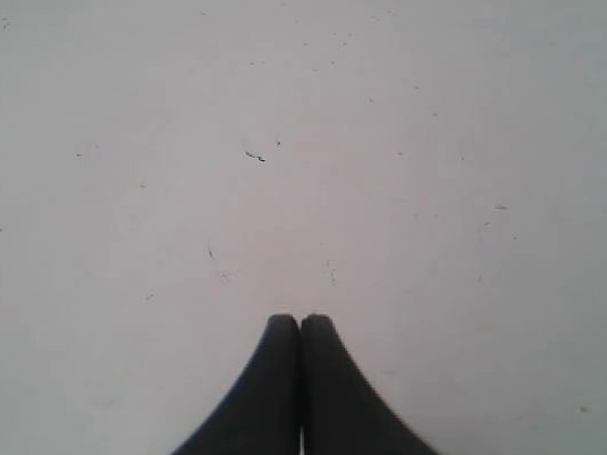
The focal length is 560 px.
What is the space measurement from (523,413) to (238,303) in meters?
0.123

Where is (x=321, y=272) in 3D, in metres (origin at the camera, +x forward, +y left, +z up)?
(0.262, -0.008, -0.021)

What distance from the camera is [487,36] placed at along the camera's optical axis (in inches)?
14.89

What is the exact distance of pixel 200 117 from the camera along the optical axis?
1.116ft

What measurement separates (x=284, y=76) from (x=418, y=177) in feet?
0.395

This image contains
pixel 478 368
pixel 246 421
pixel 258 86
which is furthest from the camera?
pixel 258 86

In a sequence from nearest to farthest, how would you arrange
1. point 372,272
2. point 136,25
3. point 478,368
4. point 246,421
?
point 246,421, point 478,368, point 372,272, point 136,25

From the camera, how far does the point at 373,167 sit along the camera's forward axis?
0.306 m

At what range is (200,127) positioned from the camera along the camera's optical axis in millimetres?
334

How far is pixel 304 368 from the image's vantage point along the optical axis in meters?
0.093

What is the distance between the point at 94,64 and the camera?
382mm

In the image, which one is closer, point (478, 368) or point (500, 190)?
point (478, 368)

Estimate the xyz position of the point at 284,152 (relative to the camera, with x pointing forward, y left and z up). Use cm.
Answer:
(31.7, 1.1, 4.3)

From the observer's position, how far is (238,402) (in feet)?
0.273

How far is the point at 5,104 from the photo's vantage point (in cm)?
35.8

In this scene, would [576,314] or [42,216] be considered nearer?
[576,314]

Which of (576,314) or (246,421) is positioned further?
(576,314)

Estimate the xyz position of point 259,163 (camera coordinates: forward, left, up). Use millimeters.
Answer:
(312, 25, 36)

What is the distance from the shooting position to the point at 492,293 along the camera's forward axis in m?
0.250

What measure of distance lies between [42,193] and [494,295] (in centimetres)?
23.9

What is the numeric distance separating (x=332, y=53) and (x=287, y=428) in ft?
1.087

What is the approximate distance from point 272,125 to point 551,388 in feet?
0.660

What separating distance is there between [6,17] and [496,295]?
411 mm
